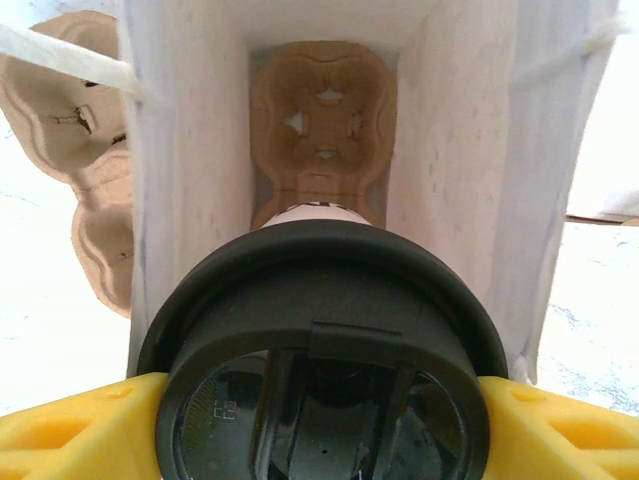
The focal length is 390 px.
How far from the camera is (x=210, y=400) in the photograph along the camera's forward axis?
76 mm

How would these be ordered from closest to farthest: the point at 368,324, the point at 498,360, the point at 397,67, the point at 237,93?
the point at 368,324 < the point at 498,360 < the point at 237,93 < the point at 397,67

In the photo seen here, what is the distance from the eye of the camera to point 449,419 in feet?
0.251

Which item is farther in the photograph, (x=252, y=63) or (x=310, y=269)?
(x=252, y=63)

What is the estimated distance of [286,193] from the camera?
1.006 ft

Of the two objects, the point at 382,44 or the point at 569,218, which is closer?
the point at 382,44

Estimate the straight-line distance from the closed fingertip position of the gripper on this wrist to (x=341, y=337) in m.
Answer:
0.034

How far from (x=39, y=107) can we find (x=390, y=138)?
25.1cm

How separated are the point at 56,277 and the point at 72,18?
0.213 meters

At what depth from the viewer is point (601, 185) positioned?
343 mm

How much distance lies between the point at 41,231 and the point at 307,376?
35.9 centimetres

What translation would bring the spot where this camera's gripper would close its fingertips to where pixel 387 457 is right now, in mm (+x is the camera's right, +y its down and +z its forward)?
(13, 7, -15)

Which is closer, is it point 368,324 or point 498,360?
point 368,324

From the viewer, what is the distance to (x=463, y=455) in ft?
0.259

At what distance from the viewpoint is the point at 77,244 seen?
28.5 cm

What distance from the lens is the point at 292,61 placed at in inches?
11.05

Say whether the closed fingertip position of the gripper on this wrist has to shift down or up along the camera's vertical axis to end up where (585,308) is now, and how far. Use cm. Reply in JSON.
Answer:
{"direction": "down", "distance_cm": 2.9}

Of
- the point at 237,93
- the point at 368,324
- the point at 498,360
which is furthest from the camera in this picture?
the point at 237,93

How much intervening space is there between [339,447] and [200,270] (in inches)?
1.82

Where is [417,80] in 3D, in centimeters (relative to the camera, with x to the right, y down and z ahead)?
(6.3, -10.3, 24.8)

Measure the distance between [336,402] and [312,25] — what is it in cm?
24.5

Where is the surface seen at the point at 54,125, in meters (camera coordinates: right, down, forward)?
(-0.191, -0.085, 0.281)

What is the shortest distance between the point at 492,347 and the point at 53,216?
1.213ft

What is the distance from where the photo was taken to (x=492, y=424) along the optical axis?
8.0 cm

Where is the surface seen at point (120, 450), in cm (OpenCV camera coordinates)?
(-3.5, 3.7, 6.9)

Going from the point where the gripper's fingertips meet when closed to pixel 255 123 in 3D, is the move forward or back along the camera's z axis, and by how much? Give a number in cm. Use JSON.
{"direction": "forward", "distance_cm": 19.9}

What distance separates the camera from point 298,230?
3.23 inches
